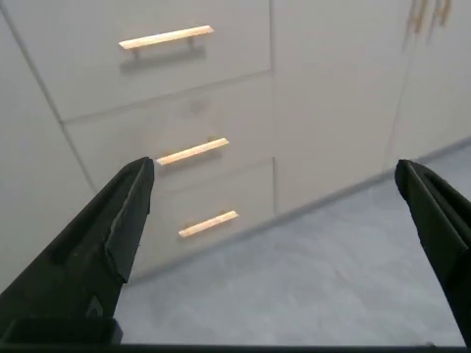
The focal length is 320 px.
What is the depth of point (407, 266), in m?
0.89
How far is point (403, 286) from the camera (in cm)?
85.0
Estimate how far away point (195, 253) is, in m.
0.91
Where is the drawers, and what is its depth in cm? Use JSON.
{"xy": [166, 89], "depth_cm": 58.8}
